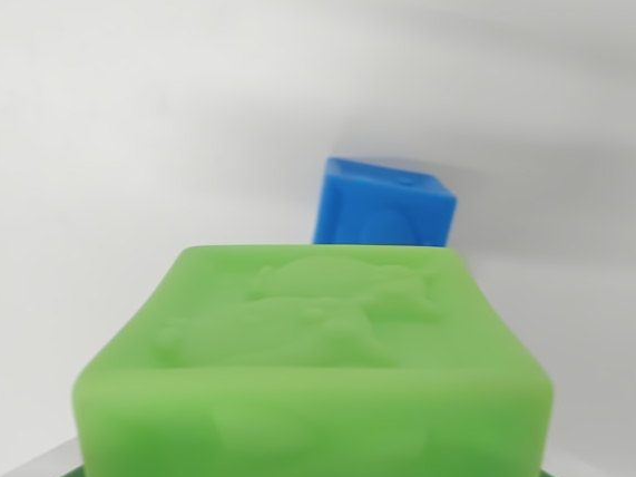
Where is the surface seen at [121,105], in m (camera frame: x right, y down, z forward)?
(-0.092, -0.063, 0.269)

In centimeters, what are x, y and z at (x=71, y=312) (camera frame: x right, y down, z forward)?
(-12.9, 3.9, 29.7)

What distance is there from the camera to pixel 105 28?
0.260m

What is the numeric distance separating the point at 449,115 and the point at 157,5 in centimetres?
14.2

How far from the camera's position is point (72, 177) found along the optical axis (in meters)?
0.279

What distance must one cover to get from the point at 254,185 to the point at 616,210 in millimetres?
178

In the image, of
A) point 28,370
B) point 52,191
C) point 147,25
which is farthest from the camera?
point 28,370

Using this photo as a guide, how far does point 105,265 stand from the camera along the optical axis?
0.952 feet

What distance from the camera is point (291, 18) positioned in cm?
25.8

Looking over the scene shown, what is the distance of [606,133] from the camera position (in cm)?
26.8

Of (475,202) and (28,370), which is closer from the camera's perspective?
(475,202)

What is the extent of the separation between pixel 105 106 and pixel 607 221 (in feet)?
0.818

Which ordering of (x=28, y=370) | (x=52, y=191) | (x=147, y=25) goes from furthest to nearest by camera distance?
(x=28, y=370) > (x=52, y=191) > (x=147, y=25)

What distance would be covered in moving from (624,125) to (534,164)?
4.4cm

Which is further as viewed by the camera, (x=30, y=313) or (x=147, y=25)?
(x=30, y=313)

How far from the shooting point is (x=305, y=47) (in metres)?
0.261

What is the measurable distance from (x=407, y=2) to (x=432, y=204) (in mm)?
96

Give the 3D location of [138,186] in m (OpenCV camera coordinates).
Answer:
(-0.088, -0.025, 0.279)

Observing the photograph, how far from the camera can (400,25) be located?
0.845 ft

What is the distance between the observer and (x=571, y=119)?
10.52 inches

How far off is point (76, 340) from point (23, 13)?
161 mm

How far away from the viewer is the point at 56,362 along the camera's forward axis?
30.5 cm

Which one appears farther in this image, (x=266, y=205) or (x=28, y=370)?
(x=28, y=370)
